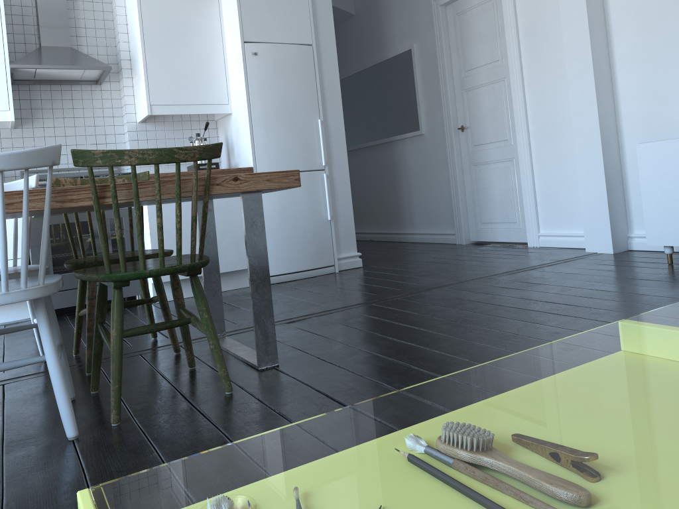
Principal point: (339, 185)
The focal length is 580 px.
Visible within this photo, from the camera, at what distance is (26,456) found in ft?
5.14

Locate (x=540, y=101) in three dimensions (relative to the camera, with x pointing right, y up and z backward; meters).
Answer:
(1.65, 0.69, -4.79)

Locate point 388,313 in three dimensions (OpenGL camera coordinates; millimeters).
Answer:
(246, -638, -2905)

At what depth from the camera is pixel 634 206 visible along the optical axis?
415 cm

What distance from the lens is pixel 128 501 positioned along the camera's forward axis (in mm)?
7298

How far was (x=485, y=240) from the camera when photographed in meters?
5.55

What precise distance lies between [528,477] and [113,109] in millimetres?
7733

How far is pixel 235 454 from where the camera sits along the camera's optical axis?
750 centimetres

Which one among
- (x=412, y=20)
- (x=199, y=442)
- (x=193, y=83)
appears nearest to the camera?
(x=199, y=442)

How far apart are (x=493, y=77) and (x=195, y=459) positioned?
5829 millimetres

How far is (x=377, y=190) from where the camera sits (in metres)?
6.97

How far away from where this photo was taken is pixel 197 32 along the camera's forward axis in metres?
4.49

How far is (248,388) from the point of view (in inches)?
76.8

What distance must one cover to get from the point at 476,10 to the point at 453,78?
671 mm

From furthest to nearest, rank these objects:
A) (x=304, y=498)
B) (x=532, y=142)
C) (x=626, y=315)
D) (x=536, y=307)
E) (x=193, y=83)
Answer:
(x=304, y=498)
(x=532, y=142)
(x=193, y=83)
(x=536, y=307)
(x=626, y=315)

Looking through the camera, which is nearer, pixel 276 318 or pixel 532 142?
pixel 276 318

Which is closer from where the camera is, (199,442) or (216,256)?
(199,442)

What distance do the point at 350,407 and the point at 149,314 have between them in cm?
515

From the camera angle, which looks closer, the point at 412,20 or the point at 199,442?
the point at 199,442

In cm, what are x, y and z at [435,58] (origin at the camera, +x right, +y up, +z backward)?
(97, 127, -587)

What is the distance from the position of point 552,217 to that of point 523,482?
5654 millimetres

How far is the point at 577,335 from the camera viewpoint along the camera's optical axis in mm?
6226

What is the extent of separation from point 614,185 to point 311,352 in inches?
112
